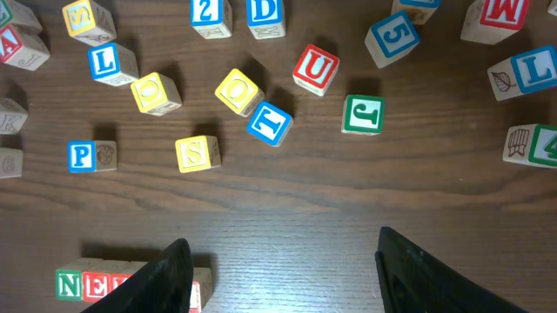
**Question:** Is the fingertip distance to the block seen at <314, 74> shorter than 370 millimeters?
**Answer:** yes

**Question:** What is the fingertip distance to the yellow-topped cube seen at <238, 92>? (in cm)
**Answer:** 17.8 centimeters

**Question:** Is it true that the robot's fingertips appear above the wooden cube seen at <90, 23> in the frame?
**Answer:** no

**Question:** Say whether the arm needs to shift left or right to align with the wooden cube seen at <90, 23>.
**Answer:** left

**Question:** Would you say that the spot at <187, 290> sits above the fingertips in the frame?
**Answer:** no

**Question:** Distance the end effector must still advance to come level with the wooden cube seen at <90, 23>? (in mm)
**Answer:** 221 millimeters

